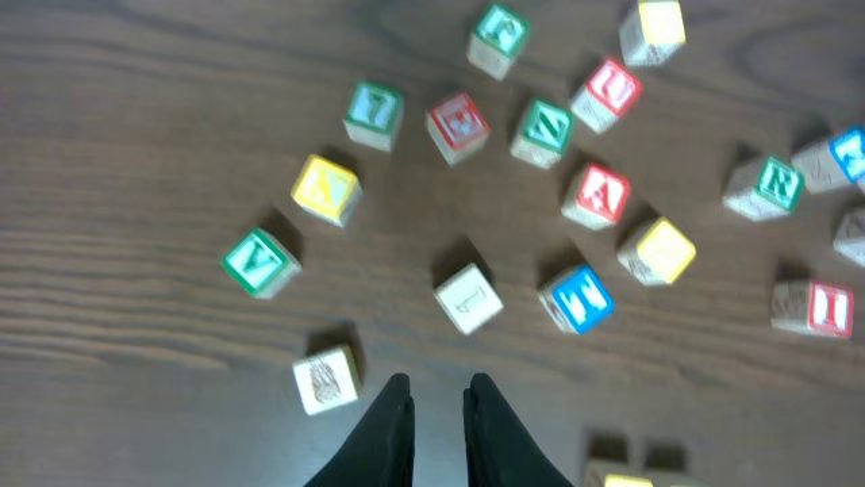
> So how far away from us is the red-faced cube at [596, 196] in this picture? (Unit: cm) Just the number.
28.1
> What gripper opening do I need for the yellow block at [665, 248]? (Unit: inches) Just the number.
1.3
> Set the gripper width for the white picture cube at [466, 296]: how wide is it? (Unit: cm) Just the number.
3.1
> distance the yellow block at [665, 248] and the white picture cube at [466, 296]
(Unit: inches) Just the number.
5.2
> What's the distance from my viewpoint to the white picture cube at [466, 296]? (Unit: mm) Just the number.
265
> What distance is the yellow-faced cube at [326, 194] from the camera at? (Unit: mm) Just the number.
267
